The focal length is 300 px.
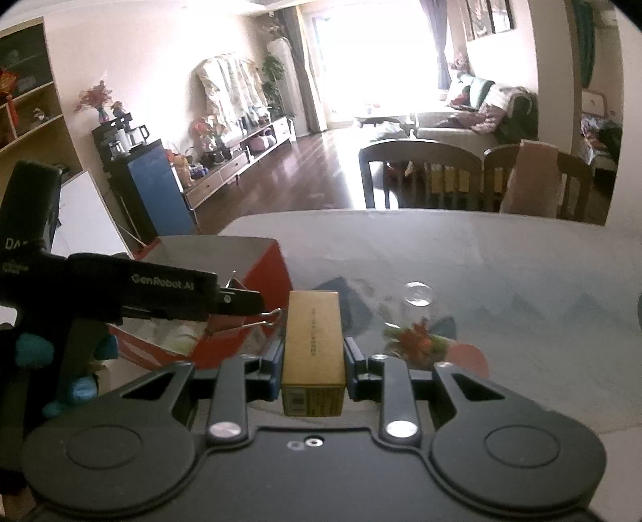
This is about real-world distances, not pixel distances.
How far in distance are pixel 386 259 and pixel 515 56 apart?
2.340 m

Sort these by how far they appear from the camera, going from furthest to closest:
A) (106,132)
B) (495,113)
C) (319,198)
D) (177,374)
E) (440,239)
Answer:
(319,198) > (106,132) > (495,113) > (440,239) > (177,374)

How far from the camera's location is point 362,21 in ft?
10.763

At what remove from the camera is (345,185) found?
2665mm

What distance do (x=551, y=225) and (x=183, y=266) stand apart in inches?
29.38

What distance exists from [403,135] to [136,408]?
262.5cm

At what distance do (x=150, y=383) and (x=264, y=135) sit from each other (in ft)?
13.468

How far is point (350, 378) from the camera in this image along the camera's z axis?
0.335 ft

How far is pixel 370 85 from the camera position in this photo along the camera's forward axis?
3925mm

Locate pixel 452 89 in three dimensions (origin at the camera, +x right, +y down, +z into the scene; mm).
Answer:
(1800, -2417, 3028)

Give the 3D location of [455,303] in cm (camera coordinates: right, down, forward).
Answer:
(20.0, 3.9, 38.8)

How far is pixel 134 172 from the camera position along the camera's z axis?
185.3cm

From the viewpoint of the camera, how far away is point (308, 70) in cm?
389.4

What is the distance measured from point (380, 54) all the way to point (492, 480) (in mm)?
4973

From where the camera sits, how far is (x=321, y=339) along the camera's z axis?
0.125 meters

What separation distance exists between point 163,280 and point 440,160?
97.1cm

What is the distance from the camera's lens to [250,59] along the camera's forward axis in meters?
3.422

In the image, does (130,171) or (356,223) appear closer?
(356,223)

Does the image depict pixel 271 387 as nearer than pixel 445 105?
Yes

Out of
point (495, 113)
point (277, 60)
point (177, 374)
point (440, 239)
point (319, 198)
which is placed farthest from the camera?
point (277, 60)

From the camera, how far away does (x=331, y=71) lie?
3.980 metres

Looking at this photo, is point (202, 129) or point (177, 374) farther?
point (202, 129)

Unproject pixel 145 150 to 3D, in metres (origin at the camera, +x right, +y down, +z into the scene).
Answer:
(-1.298, -0.969, 1.905)
